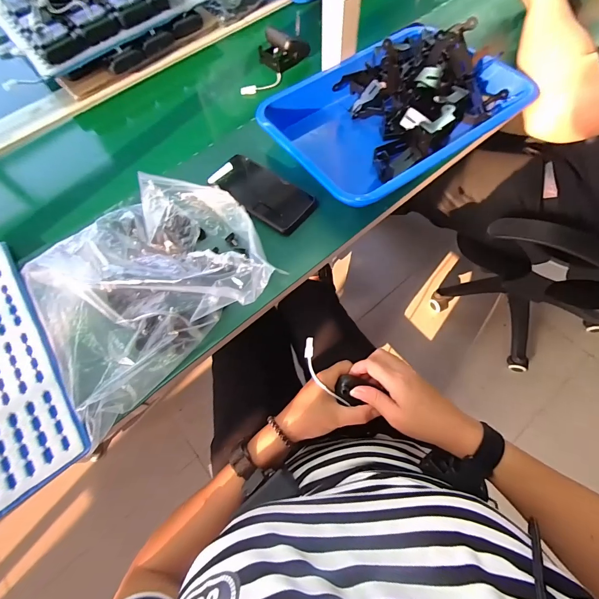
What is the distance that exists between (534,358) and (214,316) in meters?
1.133

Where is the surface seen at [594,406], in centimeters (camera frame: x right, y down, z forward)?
(93.8, 33.9, 104.2)

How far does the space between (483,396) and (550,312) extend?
0.378 metres

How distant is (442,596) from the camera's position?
186 mm

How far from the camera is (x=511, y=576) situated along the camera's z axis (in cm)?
19.1

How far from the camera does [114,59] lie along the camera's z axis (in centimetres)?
59.5

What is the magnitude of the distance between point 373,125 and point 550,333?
101.7 cm

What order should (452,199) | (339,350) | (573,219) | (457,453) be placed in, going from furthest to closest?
1. (452,199)
2. (573,219)
3. (339,350)
4. (457,453)

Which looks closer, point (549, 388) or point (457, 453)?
point (457, 453)

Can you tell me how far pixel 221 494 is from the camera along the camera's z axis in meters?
0.385

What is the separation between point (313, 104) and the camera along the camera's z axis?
55.7 cm

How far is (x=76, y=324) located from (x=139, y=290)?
8.3 centimetres

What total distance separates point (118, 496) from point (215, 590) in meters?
1.062

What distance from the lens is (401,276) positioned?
1.299 metres

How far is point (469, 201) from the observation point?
792mm

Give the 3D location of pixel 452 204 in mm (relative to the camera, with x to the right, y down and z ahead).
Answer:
(384, -240, 826)

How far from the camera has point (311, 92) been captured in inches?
21.37

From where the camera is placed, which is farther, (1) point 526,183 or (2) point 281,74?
(1) point 526,183

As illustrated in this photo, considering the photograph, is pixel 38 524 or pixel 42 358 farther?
pixel 38 524

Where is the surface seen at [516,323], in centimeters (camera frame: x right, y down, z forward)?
(71.1, 8.0, 107.4)

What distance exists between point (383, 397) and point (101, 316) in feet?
1.146

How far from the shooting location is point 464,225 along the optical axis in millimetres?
853

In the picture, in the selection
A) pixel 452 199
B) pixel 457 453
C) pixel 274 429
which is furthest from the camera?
pixel 452 199
